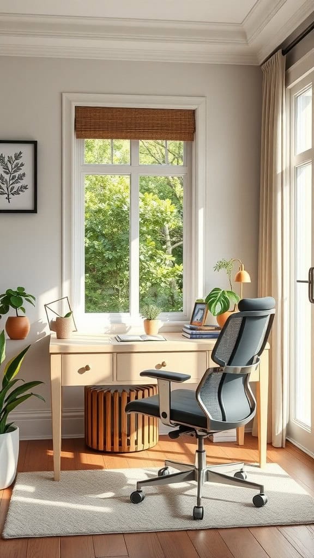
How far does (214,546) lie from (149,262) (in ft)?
7.29

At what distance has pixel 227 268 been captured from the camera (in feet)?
13.7

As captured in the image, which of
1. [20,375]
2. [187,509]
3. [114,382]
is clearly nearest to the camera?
[187,509]

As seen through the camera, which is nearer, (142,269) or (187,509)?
(187,509)

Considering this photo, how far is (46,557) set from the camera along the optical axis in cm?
243

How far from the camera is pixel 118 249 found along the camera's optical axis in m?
4.28

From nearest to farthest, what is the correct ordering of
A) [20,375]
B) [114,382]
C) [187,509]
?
1. [187,509]
2. [114,382]
3. [20,375]

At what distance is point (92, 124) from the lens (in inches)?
162

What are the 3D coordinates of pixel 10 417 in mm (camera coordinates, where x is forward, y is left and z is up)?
(4035, 1005, -946)

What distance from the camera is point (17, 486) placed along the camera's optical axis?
3.15 m

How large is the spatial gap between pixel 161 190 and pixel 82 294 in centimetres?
95

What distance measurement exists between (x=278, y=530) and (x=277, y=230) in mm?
1920

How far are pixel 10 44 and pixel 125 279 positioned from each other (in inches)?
70.0

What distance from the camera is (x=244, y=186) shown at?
168 inches

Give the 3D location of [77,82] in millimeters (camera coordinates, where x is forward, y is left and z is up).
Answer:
(4090, 550, 1363)

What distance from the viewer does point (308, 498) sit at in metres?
2.99

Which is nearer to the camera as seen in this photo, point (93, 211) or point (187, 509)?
point (187, 509)

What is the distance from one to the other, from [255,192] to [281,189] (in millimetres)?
405

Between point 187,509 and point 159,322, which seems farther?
point 159,322

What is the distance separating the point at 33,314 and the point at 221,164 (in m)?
1.70

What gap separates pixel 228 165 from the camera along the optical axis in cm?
426

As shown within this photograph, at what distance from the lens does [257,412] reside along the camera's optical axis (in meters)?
3.86

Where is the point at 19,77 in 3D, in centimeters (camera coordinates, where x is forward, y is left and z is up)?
(402, 94, 138)
